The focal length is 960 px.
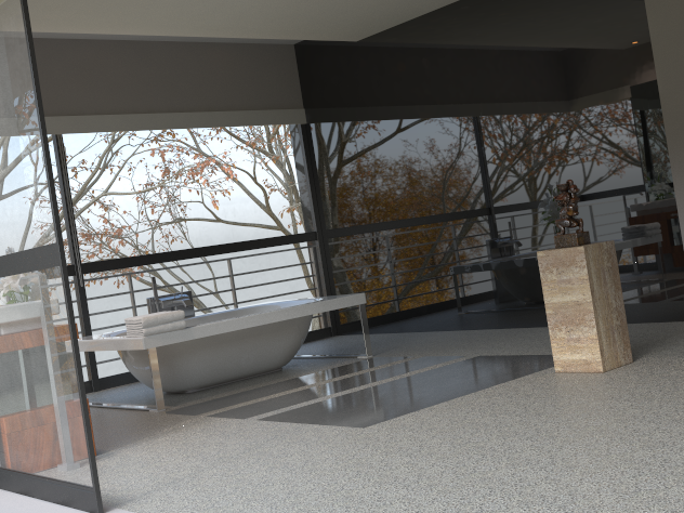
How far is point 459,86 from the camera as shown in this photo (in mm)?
8092

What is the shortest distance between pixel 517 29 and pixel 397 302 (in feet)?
9.24

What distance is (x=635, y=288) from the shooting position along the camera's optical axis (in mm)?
7026

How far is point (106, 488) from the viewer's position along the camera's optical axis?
168 inches

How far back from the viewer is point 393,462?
12.8ft

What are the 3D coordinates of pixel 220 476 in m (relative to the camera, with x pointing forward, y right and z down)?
(4.15, -0.52, 0.94)

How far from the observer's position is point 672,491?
2941mm

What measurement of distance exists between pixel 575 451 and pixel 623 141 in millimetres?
3868

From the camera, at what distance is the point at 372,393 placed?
5.74 metres

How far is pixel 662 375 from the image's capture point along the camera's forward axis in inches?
192

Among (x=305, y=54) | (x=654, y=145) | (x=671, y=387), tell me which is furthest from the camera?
(x=305, y=54)

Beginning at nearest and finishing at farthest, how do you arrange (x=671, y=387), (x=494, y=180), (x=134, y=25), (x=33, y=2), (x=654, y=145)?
(x=671, y=387), (x=33, y=2), (x=654, y=145), (x=134, y=25), (x=494, y=180)

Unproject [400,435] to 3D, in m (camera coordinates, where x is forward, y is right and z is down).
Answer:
(4.40, 0.27, 0.82)

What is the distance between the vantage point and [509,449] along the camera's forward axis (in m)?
3.81

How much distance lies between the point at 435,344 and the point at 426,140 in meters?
1.90

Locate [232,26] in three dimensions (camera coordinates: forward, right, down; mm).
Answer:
(7730, -887, -1860)

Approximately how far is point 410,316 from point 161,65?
325cm

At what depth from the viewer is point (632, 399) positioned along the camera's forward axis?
438 centimetres

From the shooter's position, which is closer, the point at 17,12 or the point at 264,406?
the point at 17,12

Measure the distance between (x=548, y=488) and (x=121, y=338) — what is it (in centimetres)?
403

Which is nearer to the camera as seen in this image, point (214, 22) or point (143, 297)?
point (214, 22)

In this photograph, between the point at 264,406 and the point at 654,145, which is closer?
the point at 264,406

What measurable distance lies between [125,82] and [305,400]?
13.0 feet
